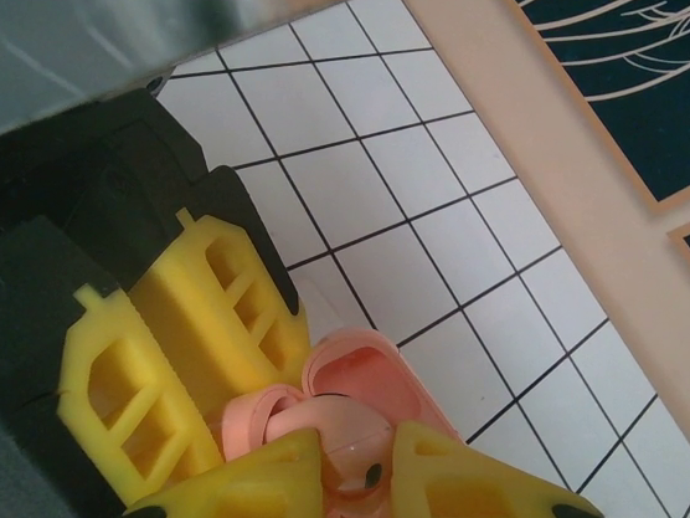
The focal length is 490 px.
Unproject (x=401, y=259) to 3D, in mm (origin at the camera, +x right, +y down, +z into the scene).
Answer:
(53, 0, 464)

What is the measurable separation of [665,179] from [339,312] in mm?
362

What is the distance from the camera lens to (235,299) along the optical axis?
10.2 cm

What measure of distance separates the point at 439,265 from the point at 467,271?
3.4 centimetres

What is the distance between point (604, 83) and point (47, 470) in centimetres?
58.0

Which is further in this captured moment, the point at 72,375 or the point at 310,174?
the point at 310,174

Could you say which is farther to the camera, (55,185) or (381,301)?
(381,301)

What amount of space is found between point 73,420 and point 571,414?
507 millimetres

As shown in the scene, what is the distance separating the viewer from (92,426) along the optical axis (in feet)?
0.23

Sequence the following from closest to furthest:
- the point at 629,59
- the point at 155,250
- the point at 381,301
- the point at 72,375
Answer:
the point at 72,375 → the point at 155,250 → the point at 381,301 → the point at 629,59

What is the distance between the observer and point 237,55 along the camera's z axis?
0.48 meters

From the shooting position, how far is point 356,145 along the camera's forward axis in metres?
0.50

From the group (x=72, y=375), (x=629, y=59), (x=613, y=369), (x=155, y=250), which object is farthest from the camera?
(x=613, y=369)

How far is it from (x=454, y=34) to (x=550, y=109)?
0.518ft

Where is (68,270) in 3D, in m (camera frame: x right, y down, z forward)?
(-0.041, 0.002, 0.072)

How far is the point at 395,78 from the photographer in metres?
0.58

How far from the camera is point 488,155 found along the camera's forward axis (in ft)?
1.96

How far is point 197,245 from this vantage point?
95 mm

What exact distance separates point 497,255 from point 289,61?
298 mm

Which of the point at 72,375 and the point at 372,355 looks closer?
the point at 72,375

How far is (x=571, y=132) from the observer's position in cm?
54.9

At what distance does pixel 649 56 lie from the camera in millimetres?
472

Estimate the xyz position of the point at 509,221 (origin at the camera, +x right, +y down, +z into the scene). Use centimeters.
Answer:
(18.8, -4.2, 56.2)
